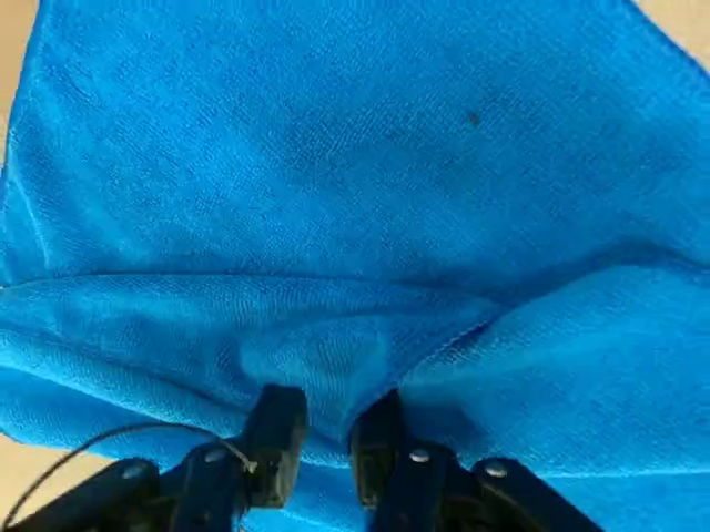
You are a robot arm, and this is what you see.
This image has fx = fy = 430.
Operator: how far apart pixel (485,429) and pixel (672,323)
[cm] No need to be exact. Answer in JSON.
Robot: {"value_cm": 7}
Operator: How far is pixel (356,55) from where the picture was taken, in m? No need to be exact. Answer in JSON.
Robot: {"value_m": 0.14}
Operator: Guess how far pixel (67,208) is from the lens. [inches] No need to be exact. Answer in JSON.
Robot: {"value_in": 8}
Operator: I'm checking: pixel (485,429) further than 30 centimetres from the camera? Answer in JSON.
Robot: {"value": false}
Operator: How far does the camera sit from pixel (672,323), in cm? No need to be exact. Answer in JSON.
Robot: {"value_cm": 14}
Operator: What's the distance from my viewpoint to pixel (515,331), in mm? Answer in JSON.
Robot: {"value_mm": 144}
